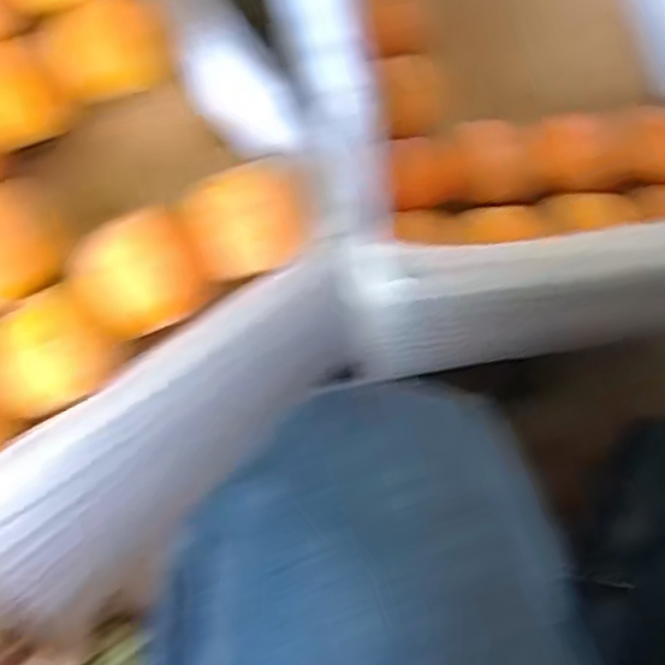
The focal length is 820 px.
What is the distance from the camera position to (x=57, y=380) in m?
0.43

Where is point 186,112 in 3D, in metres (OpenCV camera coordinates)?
(-0.090, -0.137, 0.499)

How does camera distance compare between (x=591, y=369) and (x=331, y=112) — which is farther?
(x=591, y=369)

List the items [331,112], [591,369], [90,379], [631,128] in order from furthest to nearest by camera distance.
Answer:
[591,369]
[631,128]
[331,112]
[90,379]

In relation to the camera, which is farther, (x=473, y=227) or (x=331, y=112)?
(x=473, y=227)

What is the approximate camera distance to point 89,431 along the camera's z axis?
0.42 metres

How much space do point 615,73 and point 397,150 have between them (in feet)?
0.69

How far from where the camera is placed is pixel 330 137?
0.48 meters

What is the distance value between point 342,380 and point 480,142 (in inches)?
7.36

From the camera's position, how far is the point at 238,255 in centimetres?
45.0

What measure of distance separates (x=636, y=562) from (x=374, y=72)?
0.34 m

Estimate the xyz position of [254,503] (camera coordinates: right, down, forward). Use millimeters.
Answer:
(-27, 57, 291)

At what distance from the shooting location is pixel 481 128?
555mm

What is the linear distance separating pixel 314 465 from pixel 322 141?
0.833 ft

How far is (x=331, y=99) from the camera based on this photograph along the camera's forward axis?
1.591ft

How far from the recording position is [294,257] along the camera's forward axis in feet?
1.51

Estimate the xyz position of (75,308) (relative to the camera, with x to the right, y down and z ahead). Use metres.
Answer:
(-0.135, -0.014, 0.435)

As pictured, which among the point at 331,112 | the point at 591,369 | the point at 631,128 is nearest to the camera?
the point at 331,112

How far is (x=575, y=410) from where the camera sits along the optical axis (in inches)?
27.70

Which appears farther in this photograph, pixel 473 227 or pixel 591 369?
pixel 591 369

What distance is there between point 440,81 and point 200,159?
0.734ft

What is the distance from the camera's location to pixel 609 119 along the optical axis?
55.1 cm

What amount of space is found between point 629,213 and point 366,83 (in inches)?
7.91
